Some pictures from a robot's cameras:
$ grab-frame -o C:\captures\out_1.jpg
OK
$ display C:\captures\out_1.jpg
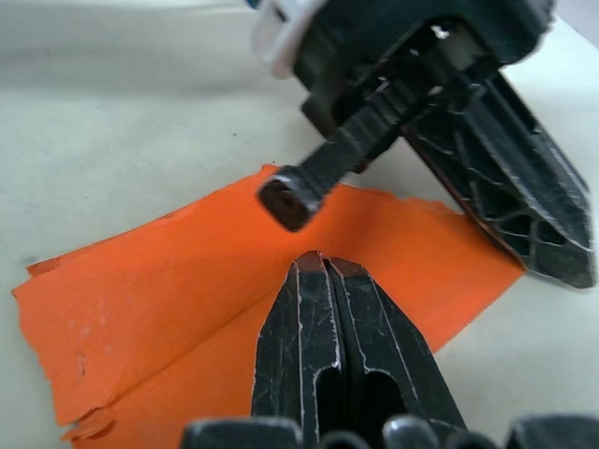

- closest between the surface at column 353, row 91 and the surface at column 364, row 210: The surface at column 353, row 91.
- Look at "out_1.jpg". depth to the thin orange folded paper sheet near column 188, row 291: 9.6 centimeters.
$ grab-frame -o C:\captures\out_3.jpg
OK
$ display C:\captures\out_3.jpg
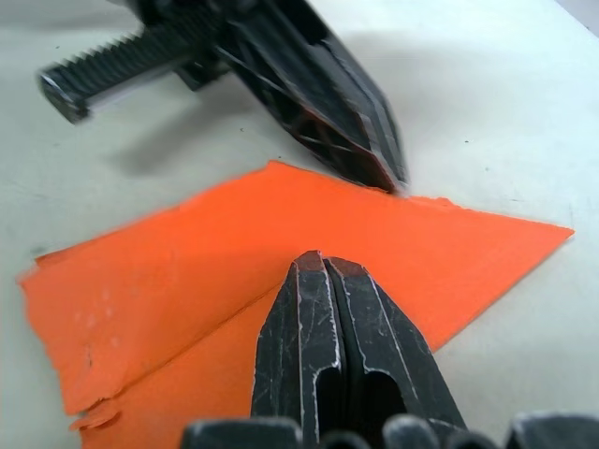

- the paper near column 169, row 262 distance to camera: 10.3 centimeters.
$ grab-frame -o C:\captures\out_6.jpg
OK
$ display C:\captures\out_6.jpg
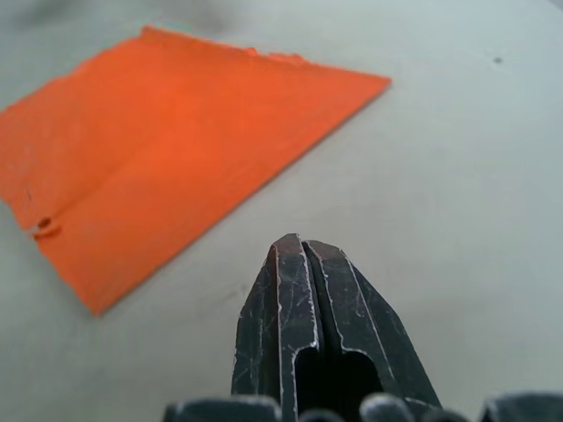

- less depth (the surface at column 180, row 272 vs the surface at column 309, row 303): The surface at column 309, row 303.
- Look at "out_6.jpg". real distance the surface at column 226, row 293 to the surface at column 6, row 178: 8.7 centimeters.
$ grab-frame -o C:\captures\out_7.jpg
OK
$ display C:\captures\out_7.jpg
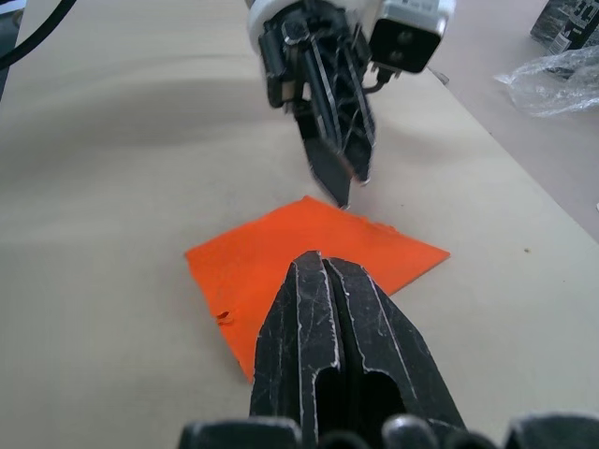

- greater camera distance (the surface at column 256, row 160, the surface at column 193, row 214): The surface at column 256, row 160.
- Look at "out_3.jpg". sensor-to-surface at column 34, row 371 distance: 8.6 centimeters.
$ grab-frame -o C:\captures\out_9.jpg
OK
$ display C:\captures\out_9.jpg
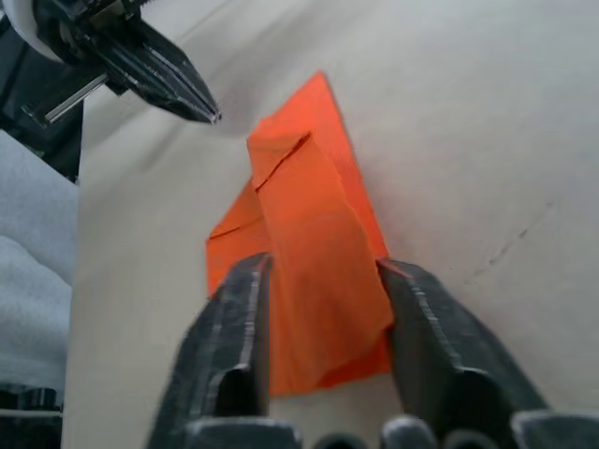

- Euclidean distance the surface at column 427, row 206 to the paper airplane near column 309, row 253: 3.6 centimeters.
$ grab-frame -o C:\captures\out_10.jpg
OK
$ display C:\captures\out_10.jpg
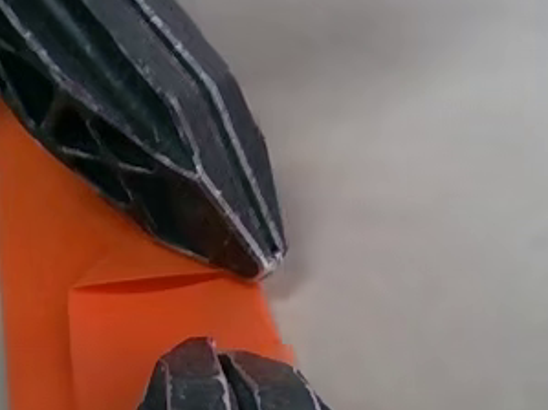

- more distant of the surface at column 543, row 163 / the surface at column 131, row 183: The surface at column 543, row 163.
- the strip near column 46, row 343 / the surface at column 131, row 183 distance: 2.8 centimeters.
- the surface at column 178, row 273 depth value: 11.4 centimeters.
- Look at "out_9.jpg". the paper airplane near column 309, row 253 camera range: 10.8 centimeters.
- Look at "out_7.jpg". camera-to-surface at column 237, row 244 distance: 19.6 centimeters.
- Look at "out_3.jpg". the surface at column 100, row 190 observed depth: 11.0 centimeters.
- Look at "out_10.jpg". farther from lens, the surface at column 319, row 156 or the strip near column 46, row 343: The surface at column 319, row 156.
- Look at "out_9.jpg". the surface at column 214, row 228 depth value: 15.4 centimeters.
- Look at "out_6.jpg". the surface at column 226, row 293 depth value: 10.7 centimeters.
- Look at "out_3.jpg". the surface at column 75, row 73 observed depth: 8.9 centimeters.
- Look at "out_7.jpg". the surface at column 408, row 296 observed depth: 18.7 centimeters.
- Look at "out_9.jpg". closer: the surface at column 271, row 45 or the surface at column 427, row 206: The surface at column 427, row 206.
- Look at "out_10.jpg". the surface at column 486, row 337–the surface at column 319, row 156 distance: 4.1 centimeters.
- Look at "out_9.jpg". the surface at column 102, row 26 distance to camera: 17.3 centimeters.
